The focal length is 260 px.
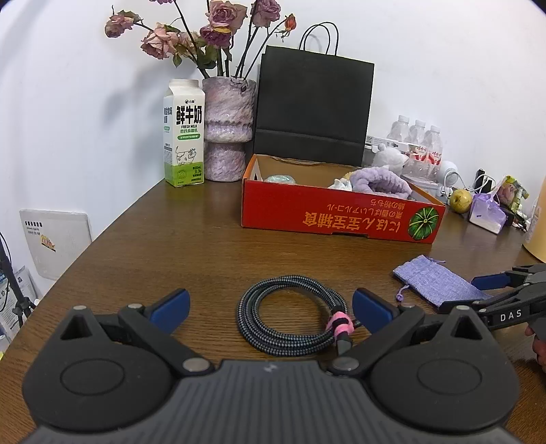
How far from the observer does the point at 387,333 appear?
7.4cm

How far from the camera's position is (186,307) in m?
0.133

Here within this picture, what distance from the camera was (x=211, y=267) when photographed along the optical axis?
10.82 inches

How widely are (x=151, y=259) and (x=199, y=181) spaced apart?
0.311 m

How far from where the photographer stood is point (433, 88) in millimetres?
590

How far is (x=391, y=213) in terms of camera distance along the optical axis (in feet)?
1.168

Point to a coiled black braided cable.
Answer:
(290, 316)

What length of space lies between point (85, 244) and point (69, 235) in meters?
0.082

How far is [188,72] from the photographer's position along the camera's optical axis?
56.6 centimetres

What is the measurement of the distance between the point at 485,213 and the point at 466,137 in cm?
34.5

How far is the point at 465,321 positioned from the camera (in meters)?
0.073

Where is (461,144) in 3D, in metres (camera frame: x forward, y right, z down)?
(0.666, 0.655, -0.285)

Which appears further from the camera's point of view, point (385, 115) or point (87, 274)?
point (385, 115)

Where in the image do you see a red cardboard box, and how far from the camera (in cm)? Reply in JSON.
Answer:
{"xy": [341, 213], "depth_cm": 35.7}

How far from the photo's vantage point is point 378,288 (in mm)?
263

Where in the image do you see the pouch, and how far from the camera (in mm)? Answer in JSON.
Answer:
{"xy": [433, 280], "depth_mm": 270}

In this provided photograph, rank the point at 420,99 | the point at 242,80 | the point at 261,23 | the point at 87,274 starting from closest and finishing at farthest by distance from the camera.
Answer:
the point at 87,274, the point at 261,23, the point at 242,80, the point at 420,99

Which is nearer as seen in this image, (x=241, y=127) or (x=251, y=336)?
(x=251, y=336)

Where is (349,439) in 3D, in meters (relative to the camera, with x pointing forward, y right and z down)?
(0.034, 0.015, 0.040)

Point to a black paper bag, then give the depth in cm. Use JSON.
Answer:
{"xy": [312, 109], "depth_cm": 52.4}

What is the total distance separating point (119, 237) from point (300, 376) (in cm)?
33.7

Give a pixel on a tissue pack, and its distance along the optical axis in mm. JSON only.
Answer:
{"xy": [486, 212], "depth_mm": 488}

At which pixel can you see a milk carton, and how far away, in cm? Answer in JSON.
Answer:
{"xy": [184, 133], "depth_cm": 48.6}
